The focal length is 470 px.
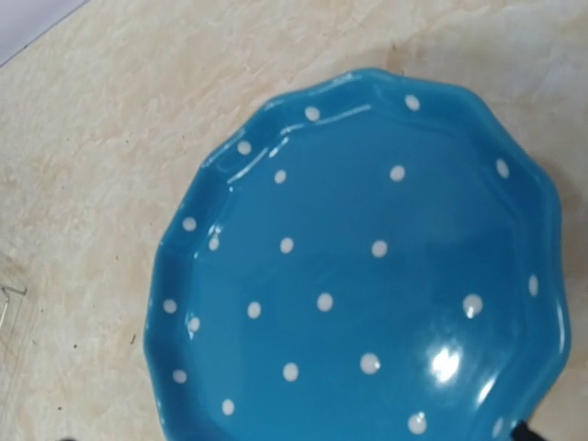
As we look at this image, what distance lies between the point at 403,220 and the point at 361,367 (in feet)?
0.197

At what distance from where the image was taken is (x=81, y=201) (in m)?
0.420

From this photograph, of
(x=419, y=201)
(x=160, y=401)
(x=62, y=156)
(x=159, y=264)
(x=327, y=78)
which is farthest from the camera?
(x=62, y=156)

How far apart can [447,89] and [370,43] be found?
13.3 centimetres

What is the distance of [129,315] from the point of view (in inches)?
13.80

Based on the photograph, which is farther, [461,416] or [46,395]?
[46,395]

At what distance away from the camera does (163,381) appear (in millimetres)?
217

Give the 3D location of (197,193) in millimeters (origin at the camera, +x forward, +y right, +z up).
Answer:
(246, -48, 15)

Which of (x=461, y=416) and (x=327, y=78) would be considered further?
(x=327, y=78)

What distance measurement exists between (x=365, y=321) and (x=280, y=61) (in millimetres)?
219

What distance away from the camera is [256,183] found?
23.8 cm

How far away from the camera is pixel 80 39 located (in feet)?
1.659

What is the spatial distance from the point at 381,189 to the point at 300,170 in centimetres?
4.6

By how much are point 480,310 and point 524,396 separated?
34mm

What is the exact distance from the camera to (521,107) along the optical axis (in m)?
0.234

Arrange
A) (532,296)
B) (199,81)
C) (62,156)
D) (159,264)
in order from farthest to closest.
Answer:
(62,156)
(199,81)
(159,264)
(532,296)

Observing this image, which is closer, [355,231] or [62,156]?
[355,231]

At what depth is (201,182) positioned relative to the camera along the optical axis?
0.246 meters

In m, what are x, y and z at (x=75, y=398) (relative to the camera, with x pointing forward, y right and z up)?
(0.364, -0.182, -0.151)

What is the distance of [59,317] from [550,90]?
1.389 ft

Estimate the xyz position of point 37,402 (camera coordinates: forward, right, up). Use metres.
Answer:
(0.394, -0.238, -0.172)

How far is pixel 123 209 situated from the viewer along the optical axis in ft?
1.258

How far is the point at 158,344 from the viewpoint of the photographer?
0.229 meters
